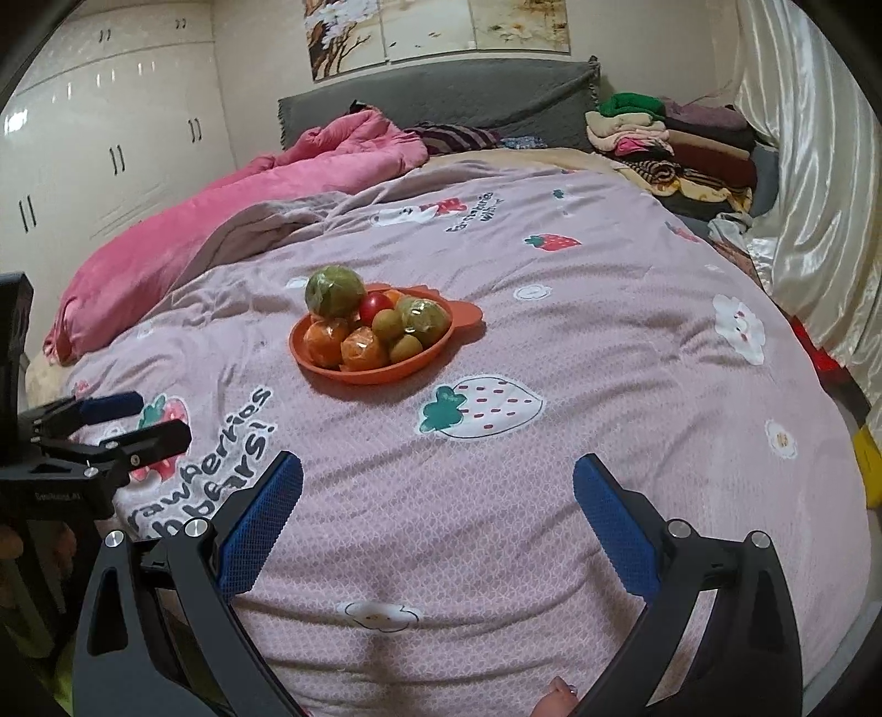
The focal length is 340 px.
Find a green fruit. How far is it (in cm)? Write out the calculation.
Position in the image: (387, 325)
Endpoints: (376, 313), (400, 337)
Size in pixels = √((400 - 376)² + (337 - 313)²) = 34 px
Physical size ≈ 2.4 cm
Distance from the camera = focal length × physical size / size in pixels = 340 × 2.4 / 34 = 24.0 cm
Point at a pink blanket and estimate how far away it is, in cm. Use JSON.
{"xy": [323, 162], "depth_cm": 69.8}
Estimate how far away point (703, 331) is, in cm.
23.7
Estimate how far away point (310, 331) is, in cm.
25.7
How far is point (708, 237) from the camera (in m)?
1.007
